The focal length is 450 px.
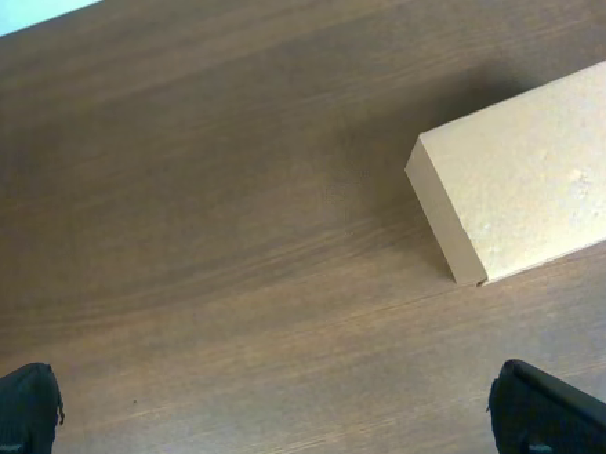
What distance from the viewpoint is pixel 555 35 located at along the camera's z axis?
510 millimetres

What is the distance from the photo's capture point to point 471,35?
0.520 metres

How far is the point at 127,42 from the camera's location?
0.567 meters

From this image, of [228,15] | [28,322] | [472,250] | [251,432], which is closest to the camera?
[472,250]

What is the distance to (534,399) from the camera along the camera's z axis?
82 millimetres

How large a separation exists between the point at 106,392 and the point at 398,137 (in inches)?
16.68

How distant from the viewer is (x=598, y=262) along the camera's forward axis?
45.5cm

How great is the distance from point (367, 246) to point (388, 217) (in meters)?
0.039

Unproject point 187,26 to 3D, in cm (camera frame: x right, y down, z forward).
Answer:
(-14.8, -25.5, 56.2)

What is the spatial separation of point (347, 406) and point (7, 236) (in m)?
0.443

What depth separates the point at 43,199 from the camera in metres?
0.531

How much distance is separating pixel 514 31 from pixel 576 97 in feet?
0.564

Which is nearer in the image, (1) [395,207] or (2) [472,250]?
(2) [472,250]

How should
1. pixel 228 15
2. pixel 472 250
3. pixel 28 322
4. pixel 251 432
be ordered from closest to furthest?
pixel 472 250 < pixel 251 432 < pixel 28 322 < pixel 228 15

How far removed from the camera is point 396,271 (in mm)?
472

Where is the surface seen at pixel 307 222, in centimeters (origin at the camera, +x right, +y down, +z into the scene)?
(0.4, -0.5, 49.2)

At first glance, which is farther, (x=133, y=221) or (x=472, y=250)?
(x=133, y=221)

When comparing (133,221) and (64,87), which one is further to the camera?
(64,87)

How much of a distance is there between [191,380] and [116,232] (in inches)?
7.46

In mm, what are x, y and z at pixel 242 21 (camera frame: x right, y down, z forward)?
(-76, -257, 556)

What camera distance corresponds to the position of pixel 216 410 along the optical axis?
0.459m

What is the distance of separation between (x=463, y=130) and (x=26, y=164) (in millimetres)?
507

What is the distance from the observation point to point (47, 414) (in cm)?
8.9
